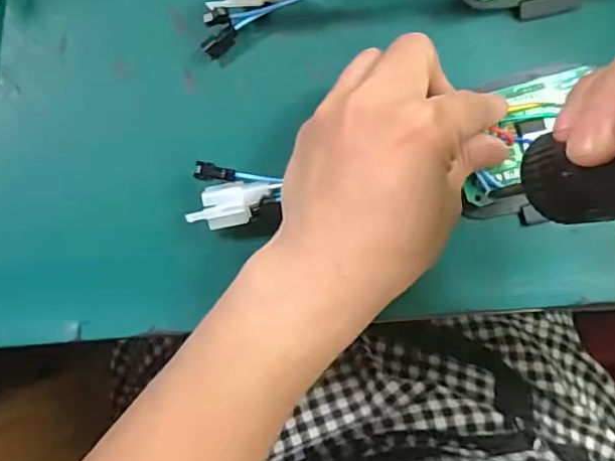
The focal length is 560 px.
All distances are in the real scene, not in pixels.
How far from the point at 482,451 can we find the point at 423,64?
0.871 ft

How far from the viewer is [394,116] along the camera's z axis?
19.6cm

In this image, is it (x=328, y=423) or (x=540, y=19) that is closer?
(x=540, y=19)

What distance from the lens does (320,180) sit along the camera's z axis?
21.4 cm

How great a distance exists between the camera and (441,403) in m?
0.387

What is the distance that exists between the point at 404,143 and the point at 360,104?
0.077 ft

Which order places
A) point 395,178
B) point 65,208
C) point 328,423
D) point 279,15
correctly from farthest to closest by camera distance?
1. point 328,423
2. point 65,208
3. point 279,15
4. point 395,178

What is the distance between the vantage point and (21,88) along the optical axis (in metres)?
0.260

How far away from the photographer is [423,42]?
22.0 cm

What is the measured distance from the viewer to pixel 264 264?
21.9 cm

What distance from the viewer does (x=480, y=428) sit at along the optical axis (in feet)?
1.262

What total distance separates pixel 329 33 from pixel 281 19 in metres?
0.025

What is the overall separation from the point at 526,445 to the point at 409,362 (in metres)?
0.098

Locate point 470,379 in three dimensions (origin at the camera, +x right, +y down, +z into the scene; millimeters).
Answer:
(118, 105, 432)

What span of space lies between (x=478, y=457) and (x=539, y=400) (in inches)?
4.12

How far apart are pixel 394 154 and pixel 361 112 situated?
2.1cm

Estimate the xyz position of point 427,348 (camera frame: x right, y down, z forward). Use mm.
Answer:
(90, 87, 447)

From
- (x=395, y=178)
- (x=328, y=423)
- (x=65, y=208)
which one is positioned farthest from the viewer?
(x=328, y=423)

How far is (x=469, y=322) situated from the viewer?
45.5 cm

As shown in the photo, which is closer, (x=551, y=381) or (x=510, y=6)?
(x=510, y=6)

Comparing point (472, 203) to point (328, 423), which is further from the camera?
point (328, 423)

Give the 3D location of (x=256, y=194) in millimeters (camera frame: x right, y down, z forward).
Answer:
(-23, -17, 246)

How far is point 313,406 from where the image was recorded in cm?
41.5
